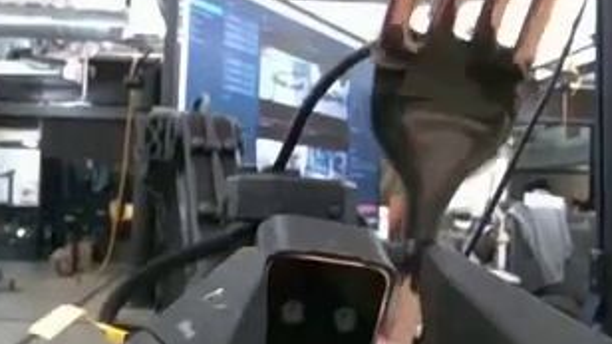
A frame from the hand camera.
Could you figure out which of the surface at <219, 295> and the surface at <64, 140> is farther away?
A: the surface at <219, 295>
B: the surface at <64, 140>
B: the surface at <64, 140>
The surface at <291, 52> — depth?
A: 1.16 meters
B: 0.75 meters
A: 1.16 meters
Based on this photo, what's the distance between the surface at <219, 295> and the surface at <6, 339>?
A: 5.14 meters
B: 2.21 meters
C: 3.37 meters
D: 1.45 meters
A: 5.14 meters
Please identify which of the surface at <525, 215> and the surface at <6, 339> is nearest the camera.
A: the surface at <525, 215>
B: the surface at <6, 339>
A: the surface at <525, 215>
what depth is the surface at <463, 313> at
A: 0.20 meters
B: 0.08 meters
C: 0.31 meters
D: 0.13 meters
B: 0.08 meters
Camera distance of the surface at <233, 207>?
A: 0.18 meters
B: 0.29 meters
B: 0.29 meters
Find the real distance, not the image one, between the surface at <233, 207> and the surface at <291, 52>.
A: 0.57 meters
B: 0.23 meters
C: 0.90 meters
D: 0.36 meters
C: 0.90 meters
